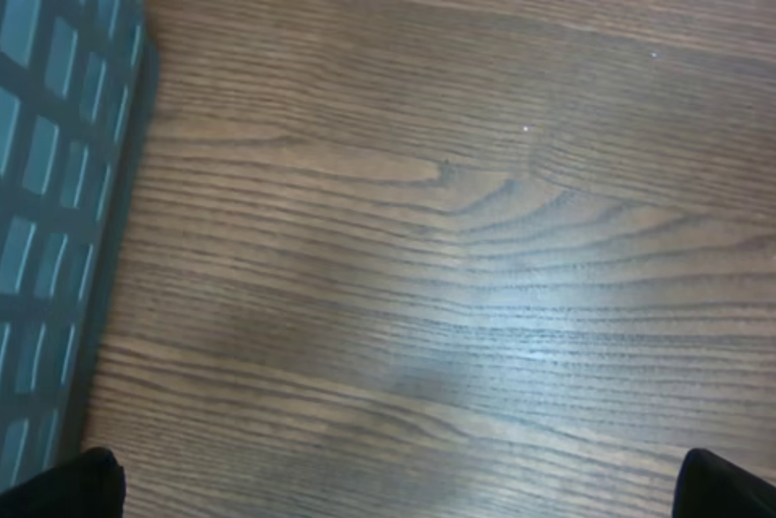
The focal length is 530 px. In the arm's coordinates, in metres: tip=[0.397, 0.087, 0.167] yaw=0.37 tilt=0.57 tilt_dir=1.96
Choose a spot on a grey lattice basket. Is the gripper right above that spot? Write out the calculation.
Grey lattice basket: pixel (13, 80)
Where the gripper would land: (395, 399)
Gap right in the image ≈ -0.120 m
Gap up in the image ≈ 0.106 m
Image right, in the arm's axes = (cos(yaw), sin(yaw)) = (cos(0.37), sin(0.37)) = (0.932, 0.362)
Image up, in the arm's axes = (-sin(yaw), cos(yaw)) = (-0.362, 0.932)
Move = gap right · image right + gap up · image up = -0.120 · (0.932, 0.362) + 0.106 · (-0.362, 0.932) = (-0.150, 0.055) m
Goal = tip + move = (0.397, 0.087) + (-0.150, 0.055) = (0.247, 0.142) m
Length of the move = √((-0.150)² + 0.055²) = 0.160 m
Lined up (within 0.02 m)? 0.160 ≥ 0.02, so no
